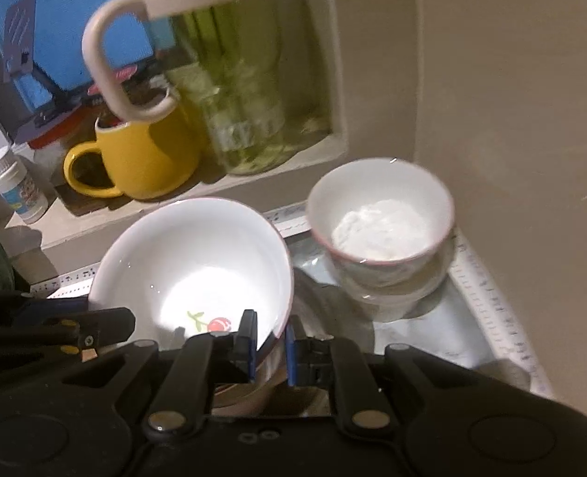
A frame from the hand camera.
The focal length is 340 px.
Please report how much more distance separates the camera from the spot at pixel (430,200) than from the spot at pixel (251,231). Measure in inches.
3.9 inches
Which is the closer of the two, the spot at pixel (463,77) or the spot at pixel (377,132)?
the spot at pixel (463,77)
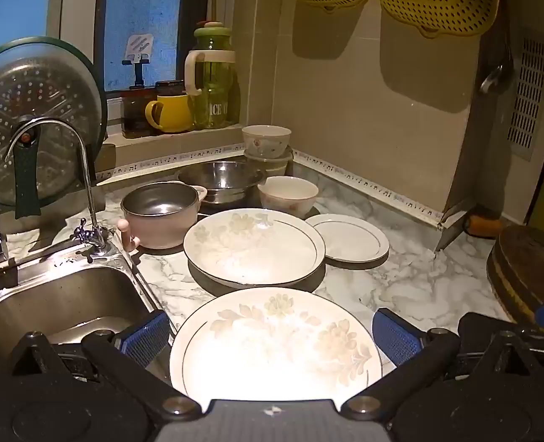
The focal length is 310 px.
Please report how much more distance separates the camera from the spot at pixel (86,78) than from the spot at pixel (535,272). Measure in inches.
2.8 inches
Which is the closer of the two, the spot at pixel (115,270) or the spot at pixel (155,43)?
the spot at pixel (115,270)
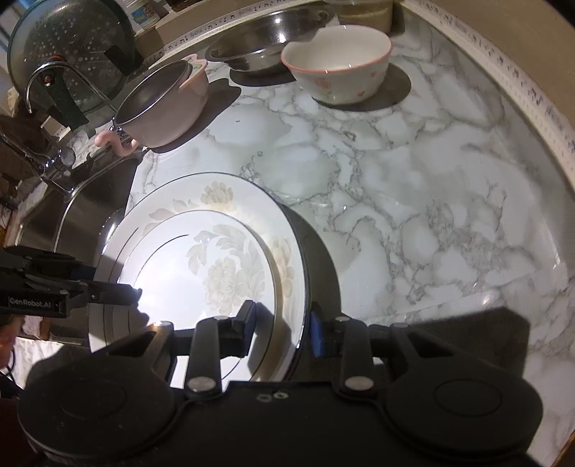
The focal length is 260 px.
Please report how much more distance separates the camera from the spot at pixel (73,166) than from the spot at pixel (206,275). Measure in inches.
11.4 inches
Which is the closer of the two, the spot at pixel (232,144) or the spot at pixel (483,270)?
the spot at pixel (483,270)
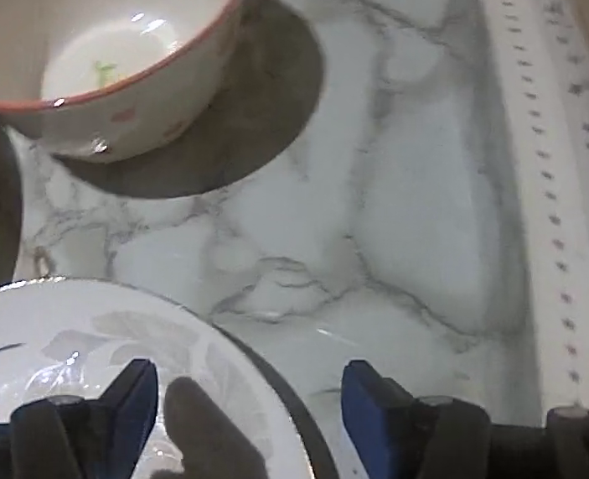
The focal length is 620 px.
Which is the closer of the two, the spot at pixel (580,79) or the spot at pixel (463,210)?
the spot at pixel (580,79)
